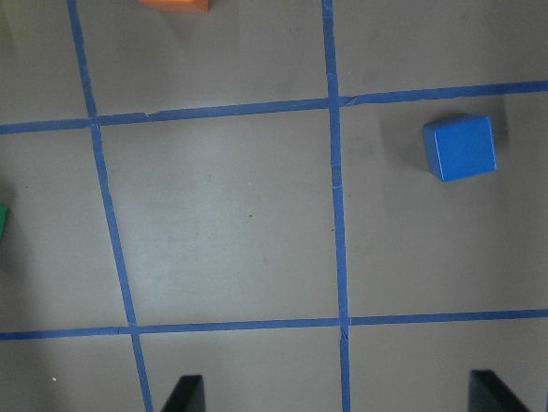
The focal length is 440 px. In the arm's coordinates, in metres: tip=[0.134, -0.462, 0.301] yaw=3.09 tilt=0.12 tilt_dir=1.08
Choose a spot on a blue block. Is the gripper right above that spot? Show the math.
Blue block: pixel (459, 143)
Where the gripper would land: (330, 219)
Gap right in the image ≈ 0.114 m
Gap up in the image ≈ 0.079 m
Image right, in the arm's axes = (cos(yaw), sin(yaw)) = (cos(3.09), sin(3.09)) = (-0.999, 0.052)
Image up, in the arm's axes = (-sin(yaw), cos(yaw)) = (-0.052, -0.999)
Move = gap right · image right + gap up · image up = 0.114 · (-0.999, 0.052) + 0.079 · (-0.052, -0.999) = (-0.118, -0.073) m
Target = tip + move = (0.134, -0.462) + (-0.118, -0.073) = (0.016, -0.535) m
Length of the move = √((-0.118)² + (-0.073)²) = 0.139 m
Lined up (within 0.02 m)? 0.139 ≥ 0.02, so no
